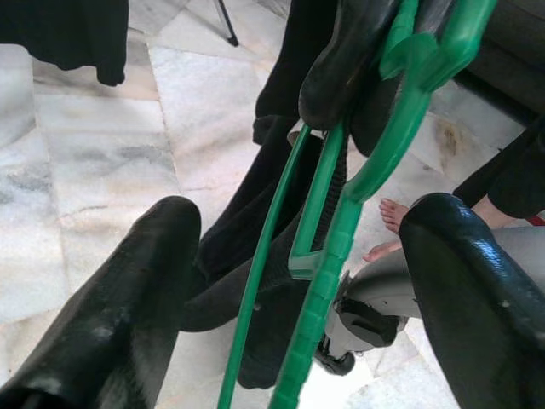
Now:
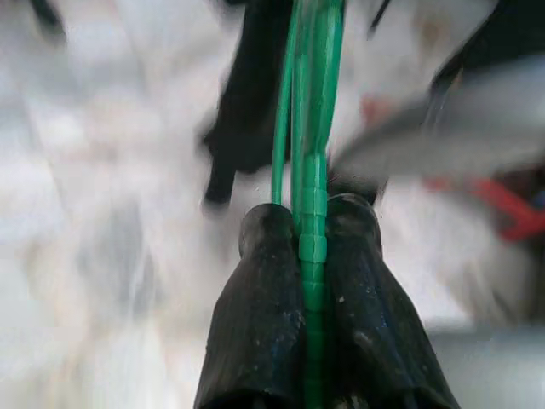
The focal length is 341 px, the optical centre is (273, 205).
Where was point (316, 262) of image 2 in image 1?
moved
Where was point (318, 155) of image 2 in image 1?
moved
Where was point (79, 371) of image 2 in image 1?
out of view
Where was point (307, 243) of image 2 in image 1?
moved
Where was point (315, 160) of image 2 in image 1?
moved
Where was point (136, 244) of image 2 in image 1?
hidden
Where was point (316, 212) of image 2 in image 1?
moved
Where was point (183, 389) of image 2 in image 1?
out of view
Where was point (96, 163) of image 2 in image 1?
[112, 220]
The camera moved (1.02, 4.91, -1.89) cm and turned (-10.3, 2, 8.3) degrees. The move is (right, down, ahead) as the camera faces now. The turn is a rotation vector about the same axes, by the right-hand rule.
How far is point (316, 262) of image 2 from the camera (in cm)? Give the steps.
Match in image 1: it moved, so can't triangulate
Depth by eye ≈ 6.9 cm
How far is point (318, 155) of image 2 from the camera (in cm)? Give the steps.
Match in image 1: it moved, so can't triangulate
Depth by eye ≈ 8.0 cm
